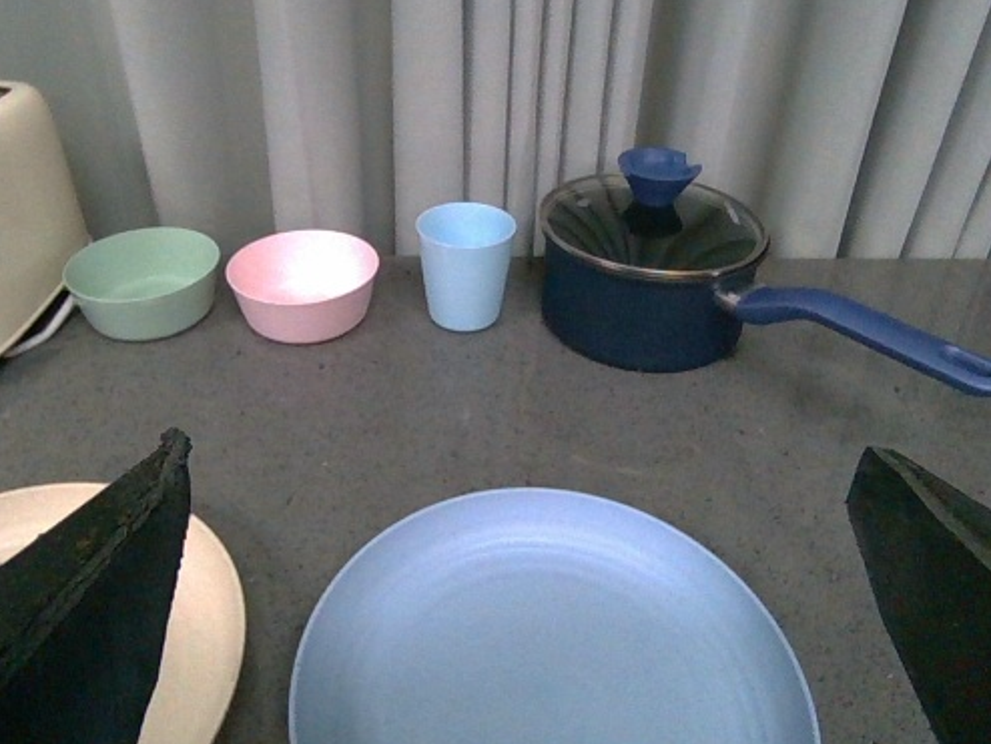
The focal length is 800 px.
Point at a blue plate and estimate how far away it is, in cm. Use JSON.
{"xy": [550, 630], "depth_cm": 38.7}
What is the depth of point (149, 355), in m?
0.584
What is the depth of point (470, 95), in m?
0.650
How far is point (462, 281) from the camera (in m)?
0.590
